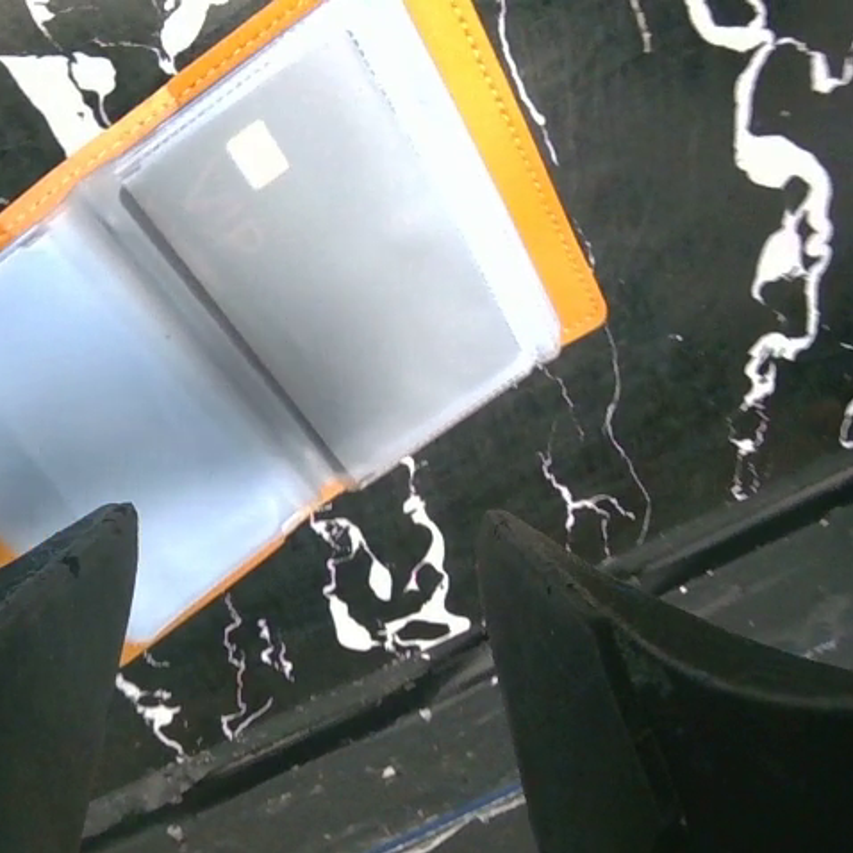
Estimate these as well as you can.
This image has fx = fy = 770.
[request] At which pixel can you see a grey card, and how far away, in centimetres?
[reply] (339, 268), 16.4 centimeters
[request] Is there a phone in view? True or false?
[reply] false
